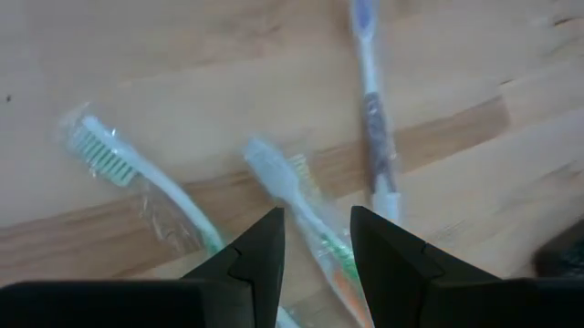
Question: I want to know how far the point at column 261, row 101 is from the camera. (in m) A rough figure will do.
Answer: About 0.16 meters.

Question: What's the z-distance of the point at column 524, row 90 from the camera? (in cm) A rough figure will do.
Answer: About 24 centimeters.

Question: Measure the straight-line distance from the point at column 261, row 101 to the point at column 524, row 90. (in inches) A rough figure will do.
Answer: About 9 inches.

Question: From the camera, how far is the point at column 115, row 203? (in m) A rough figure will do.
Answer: About 0.13 meters.

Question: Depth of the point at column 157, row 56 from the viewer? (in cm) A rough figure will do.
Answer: About 15 centimeters.

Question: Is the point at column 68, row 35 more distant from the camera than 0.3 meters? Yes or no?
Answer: No.

